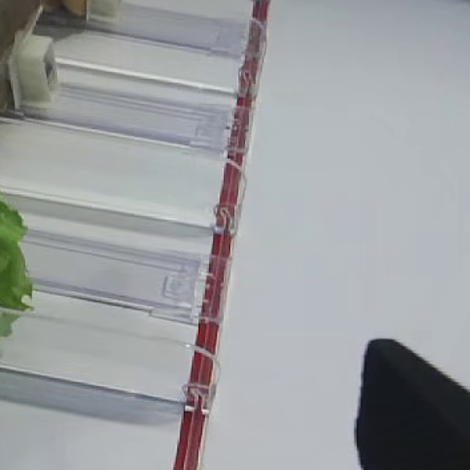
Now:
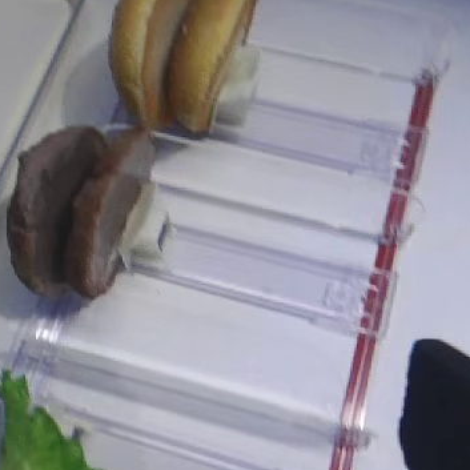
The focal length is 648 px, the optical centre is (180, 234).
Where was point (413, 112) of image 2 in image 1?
[254, 12]
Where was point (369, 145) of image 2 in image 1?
[222, 33]
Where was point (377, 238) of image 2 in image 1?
[235, 94]
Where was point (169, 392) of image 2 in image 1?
[58, 204]
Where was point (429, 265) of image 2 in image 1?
[280, 111]
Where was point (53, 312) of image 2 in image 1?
out of view
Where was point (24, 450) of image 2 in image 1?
out of view
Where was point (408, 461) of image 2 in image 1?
on the gripper
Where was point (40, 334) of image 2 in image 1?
out of view
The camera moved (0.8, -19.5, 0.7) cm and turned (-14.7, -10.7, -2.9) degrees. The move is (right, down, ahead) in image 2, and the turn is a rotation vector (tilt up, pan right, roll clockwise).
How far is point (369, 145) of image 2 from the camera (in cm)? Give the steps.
Same point in image 1: (222, 33)
Lens distortion: small
Corrected for the turn = (222, 33) rotated by (14.7, 10.7, 2.9) degrees = (377, -175)
Shift in y = -175 − 145 = -320 px
Pixels from centre = -175 − 234 = -409 px
Depth = (focal length × move down − pixels from centre × move ahead) ÷ shift = (648 × (-19.5) − (-409) × 0.7) ÷ (-320) = (-12636 − (-286.3)) ÷ (-320) = -12349.7 ÷ (-320) = 38.6 cm
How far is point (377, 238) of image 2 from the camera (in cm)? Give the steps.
Same point in image 1: (235, 94)
Lens distortion: small
Corrected for the turn = (235, 94) rotated by (14.7, 10.7, 2.9) degrees = (385, -98)
Shift in y = -98 − 238 = -336 px
Pixels from centre = -98 − 234 = -332 px
Depth = (focal length × move down − pixels from centre × move ahead) ÷ shift = (648 × (-19.5) − (-332) × 0.7) ÷ (-336) = (-12636 − (-232.4)) ÷ (-336) = -12403.6 ÷ (-336) = 36.9 cm
